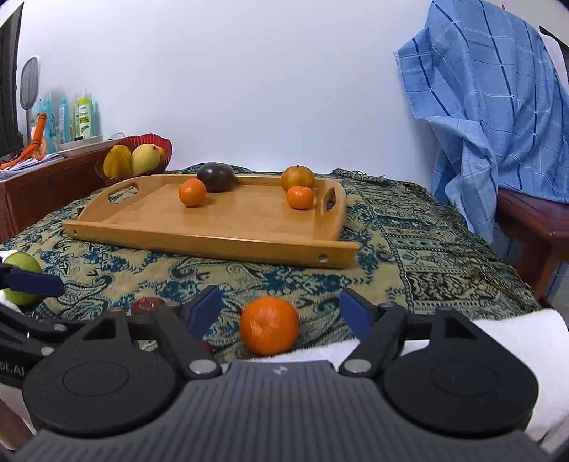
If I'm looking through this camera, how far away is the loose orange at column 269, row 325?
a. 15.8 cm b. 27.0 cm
a
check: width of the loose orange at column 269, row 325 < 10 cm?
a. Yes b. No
a
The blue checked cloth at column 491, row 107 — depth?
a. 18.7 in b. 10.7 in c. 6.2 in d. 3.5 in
a
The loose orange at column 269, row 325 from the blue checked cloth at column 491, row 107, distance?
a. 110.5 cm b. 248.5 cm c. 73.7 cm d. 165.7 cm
c
